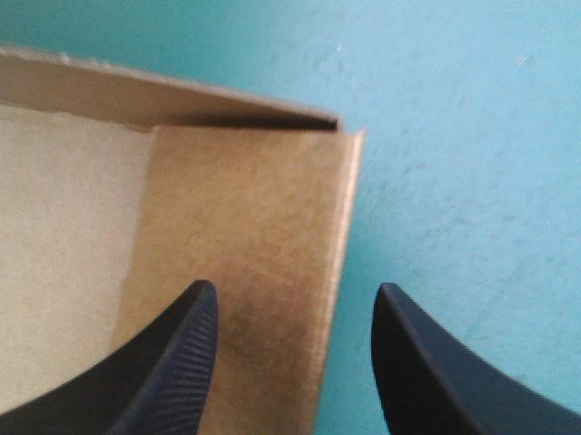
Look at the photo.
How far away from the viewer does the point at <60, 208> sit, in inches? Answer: 8.7 inches.
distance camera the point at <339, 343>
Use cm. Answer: 21.5 centimeters.
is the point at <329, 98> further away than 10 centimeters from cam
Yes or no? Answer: Yes.
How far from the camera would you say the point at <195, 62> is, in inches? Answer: 8.4 inches.
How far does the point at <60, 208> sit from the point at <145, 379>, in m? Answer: 0.174 meters.
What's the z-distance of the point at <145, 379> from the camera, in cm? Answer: 7.4 centimeters.
